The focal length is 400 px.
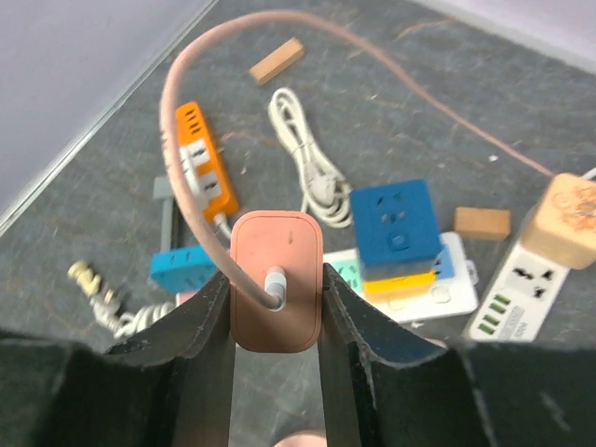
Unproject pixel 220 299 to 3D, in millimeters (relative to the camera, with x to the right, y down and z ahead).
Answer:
(-21, 20, 106)

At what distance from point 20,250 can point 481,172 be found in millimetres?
592

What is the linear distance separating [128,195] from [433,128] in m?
0.39

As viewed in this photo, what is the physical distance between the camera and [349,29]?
54.9 centimetres

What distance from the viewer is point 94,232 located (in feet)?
1.69

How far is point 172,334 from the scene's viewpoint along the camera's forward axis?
0.08 m

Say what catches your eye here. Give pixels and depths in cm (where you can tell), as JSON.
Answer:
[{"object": "plug", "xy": [280, 247], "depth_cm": 11.9}, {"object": "blue cube adapter", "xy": [397, 219], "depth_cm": 29.6}, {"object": "bench", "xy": [411, 102], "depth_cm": 49.4}, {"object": "white power strip", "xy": [457, 289], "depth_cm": 38.5}, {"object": "orange strip", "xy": [204, 172], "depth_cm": 47.4}, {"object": "pink cable", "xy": [166, 121]}]

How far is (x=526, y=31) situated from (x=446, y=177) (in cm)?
21.7

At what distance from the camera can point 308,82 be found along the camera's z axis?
533mm

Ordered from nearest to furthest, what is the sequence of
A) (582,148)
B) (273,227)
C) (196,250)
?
1. (273,227)
2. (196,250)
3. (582,148)

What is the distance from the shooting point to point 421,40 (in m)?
0.52

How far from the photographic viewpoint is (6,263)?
0.53 metres

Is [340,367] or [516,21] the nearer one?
[340,367]

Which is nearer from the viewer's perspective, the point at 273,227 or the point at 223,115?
the point at 273,227

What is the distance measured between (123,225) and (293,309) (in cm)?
45.2

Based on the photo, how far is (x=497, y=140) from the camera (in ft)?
1.50

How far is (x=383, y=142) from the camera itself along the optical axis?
0.48 metres

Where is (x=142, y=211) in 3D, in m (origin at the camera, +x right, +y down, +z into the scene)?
(-0.202, -0.015, 0.513)
